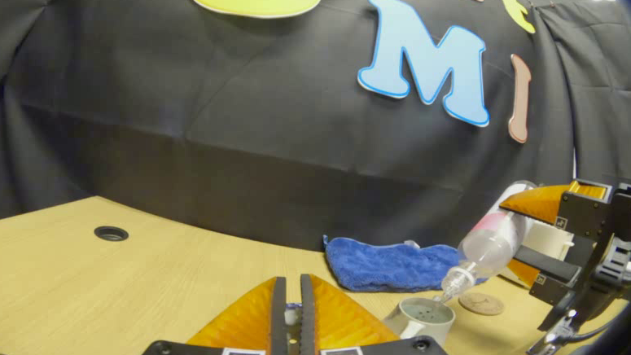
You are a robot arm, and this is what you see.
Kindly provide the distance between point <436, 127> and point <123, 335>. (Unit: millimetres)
About 656 millimeters
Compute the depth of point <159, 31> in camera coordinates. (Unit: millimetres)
About 371 millimeters
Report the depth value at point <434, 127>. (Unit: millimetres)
About 537 millimeters
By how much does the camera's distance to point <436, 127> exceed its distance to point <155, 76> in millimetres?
About 146 millimeters
